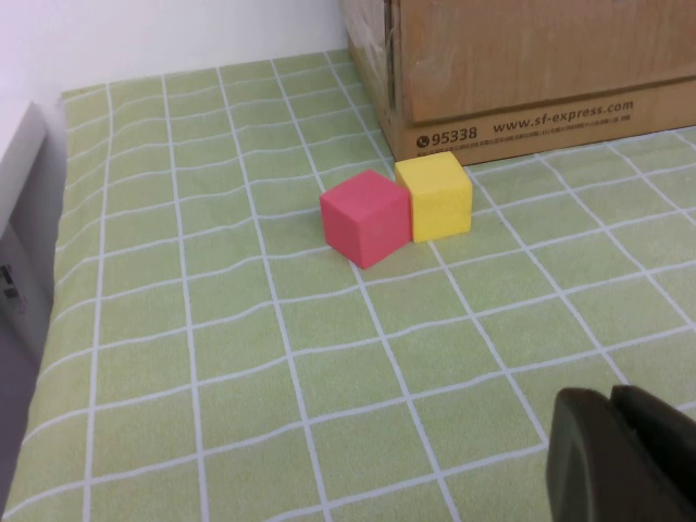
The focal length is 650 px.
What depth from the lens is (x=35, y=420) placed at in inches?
12.72

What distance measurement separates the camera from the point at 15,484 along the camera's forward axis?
0.975 feet

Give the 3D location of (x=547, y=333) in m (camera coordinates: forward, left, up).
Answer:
(0.331, -0.102, -0.032)

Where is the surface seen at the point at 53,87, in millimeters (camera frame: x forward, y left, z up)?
(598, 263, 165)

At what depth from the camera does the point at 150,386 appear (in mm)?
328

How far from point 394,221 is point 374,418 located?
12.1 centimetres

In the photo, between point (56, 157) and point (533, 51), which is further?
point (56, 157)

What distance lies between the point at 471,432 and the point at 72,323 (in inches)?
8.87

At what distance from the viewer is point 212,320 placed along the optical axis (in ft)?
1.178

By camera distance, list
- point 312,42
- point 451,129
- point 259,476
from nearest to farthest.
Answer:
point 259,476, point 451,129, point 312,42

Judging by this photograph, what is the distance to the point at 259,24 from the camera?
0.594m

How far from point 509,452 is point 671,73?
28.4 centimetres

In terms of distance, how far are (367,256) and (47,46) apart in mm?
385

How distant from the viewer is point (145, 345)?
0.350m

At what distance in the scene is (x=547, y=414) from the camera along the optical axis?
295 mm

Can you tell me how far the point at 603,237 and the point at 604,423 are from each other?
31.1cm

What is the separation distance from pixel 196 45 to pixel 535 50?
328mm

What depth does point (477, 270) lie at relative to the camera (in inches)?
14.61

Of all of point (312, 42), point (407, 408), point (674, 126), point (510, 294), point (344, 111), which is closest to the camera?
point (407, 408)

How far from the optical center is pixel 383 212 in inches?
14.34

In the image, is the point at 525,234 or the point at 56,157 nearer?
the point at 525,234

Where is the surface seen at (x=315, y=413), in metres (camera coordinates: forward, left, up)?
(0.305, 0.013, -0.067)

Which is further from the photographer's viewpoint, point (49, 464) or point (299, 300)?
point (299, 300)
